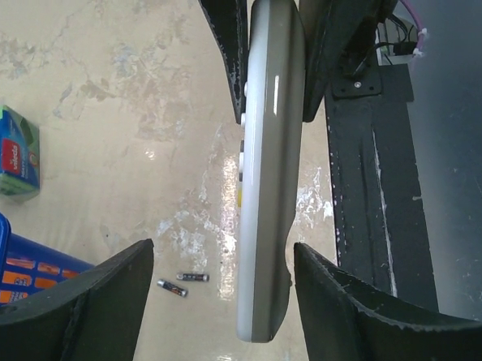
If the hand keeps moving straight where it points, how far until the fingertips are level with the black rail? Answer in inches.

7.4 in

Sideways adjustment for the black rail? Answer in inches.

7.7 in to the right

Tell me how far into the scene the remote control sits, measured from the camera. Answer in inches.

4.4 in

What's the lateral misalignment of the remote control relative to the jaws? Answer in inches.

0.7 in to the right

